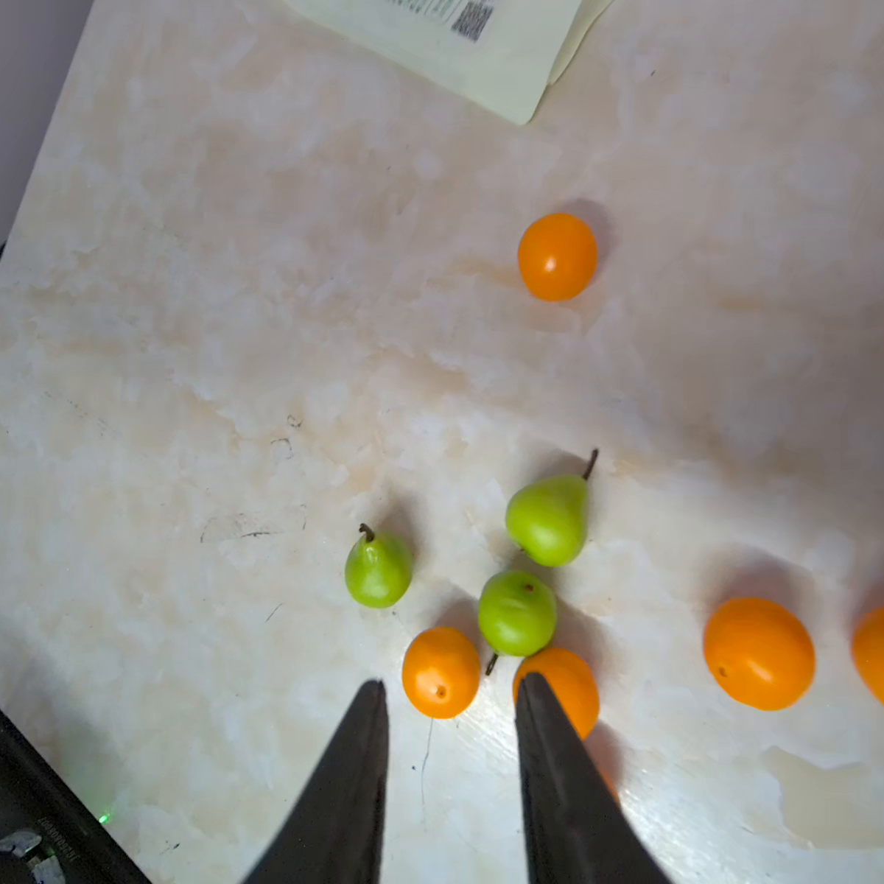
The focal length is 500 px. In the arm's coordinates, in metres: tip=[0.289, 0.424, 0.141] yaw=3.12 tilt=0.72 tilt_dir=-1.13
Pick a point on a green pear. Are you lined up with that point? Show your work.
Green pear: pixel (546, 513)
Spot straight below the gripper: (545, 607)
Gap right in the image ≈ 0.003 m
Gap up in the image ≈ 0.033 m
Image right, in the arm's axes = (cos(yaw), sin(yaw)) = (cos(3.12), sin(3.12)) = (-1.000, 0.022)
Image up, in the arm's axes = (-sin(yaw), cos(yaw)) = (-0.022, -1.000)
Move = gap right × image right + gap up × image up = 0.003 × (-1.000, 0.022) + 0.033 × (-0.022, -1.000) = (-0.004, -0.033) m
Target = tip + move = (0.289, 0.424) + (-0.004, -0.033) = (0.285, 0.391) m
Length of the move = √((-0.004)² + (-0.033)²) = 0.033 m
Lined up (within 0.02 m)? 0.033 ≥ 0.02, so no
